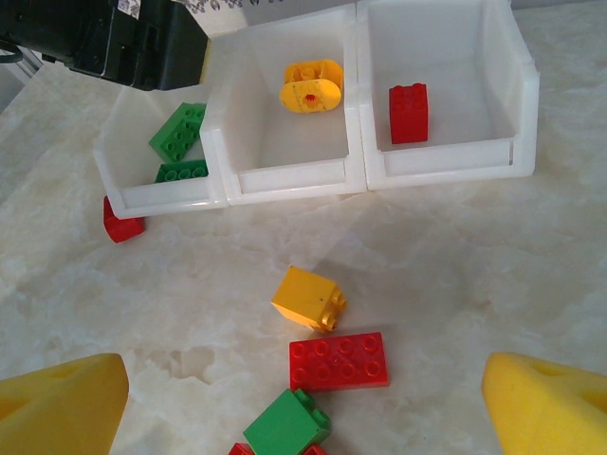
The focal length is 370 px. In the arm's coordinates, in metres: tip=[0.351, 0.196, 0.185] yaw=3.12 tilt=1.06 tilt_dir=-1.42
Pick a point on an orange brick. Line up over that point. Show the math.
Orange brick: pixel (308, 299)
Going straight down, the gripper lands at: (382, 434)
Offset right in the image ≈ -0.038 m
Offset up in the image ≈ 0.082 m
Image right, in the arm's axes = (cos(yaw), sin(yaw)) = (cos(3.12), sin(3.12)) = (-1.000, 0.022)
Image up, in the arm's axes = (-sin(yaw), cos(yaw)) = (-0.022, -1.000)
Move = offset right × image right + offset up × image up = -0.038 × (-1.000, 0.022) + 0.082 × (-0.022, -1.000) = (0.036, -0.083) m
Target = tip + move = (0.351, 0.196) + (0.036, -0.083) = (0.387, 0.113) m
Distance to move = √(0.036² + (-0.083)²) = 0.090 m
Lined up before the move (within 0.02 m)? 0.090 ≥ 0.02, so no
